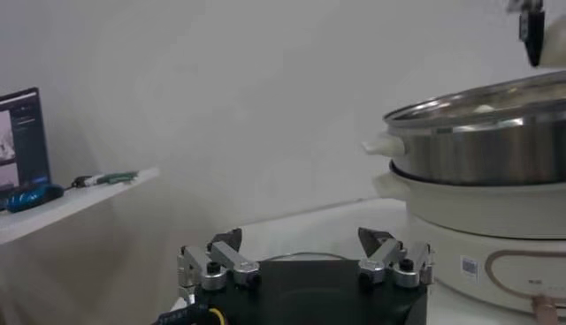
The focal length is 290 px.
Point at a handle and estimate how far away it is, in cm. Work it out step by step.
Location: (387, 146)
Opposite edges: (362, 144), (403, 144)
Size in the image = 403 - 362 = 41 px
Actual size: about 5.2 cm
Depth = focal length * actual size / size in the image = 290 * 5.2 / 41 = 36.8 cm
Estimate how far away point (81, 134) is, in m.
0.790
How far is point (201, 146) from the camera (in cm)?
75.7
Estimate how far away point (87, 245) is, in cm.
86.7
